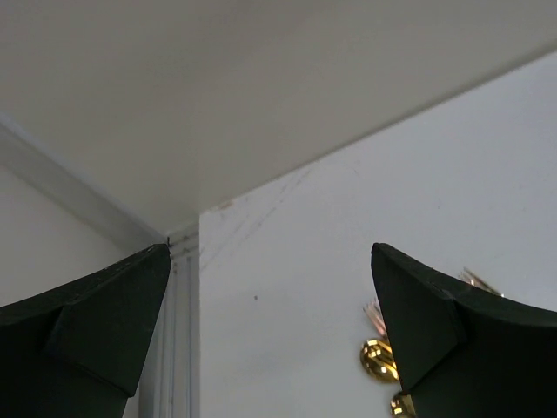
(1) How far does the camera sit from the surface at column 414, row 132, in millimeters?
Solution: 536mm
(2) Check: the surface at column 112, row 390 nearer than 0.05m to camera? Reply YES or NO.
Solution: NO
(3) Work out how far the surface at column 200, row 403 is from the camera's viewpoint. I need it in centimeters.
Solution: 43.8cm
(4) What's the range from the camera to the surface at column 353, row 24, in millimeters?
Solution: 439mm
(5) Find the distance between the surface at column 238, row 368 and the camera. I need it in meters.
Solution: 0.433m
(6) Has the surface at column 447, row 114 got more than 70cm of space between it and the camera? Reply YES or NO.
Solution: NO
